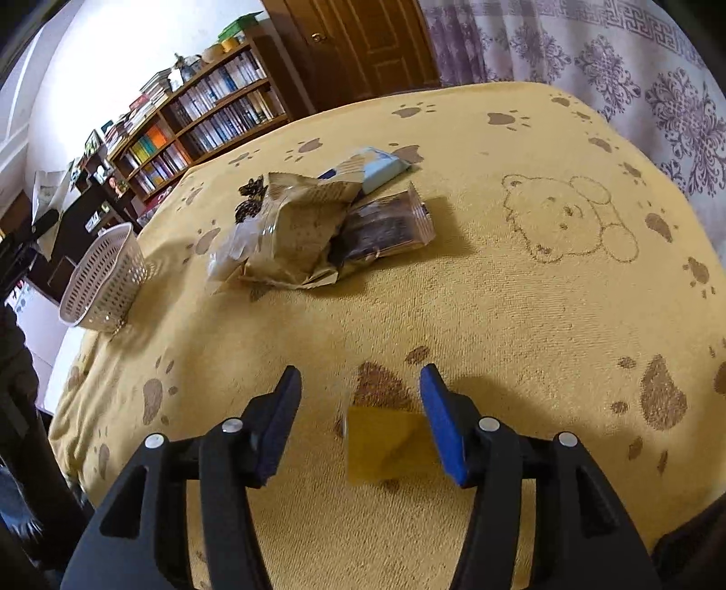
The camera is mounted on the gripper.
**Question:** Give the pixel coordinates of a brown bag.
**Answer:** (295, 232)

